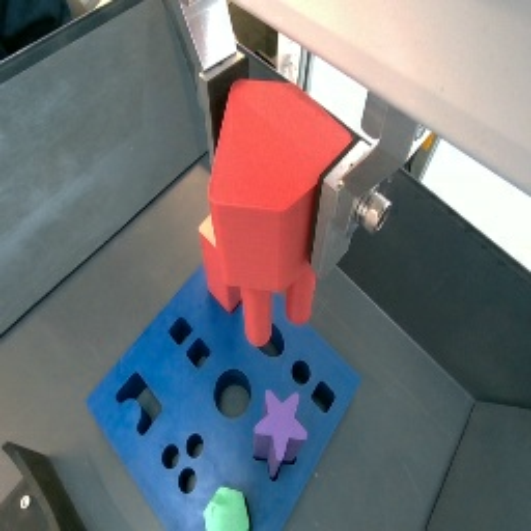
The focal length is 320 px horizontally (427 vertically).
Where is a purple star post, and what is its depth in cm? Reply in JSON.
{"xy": [278, 436], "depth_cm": 26.3}
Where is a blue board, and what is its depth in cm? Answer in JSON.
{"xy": [173, 407], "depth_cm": 36.8}
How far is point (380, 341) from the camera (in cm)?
45.9
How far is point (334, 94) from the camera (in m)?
0.498
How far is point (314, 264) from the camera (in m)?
0.135
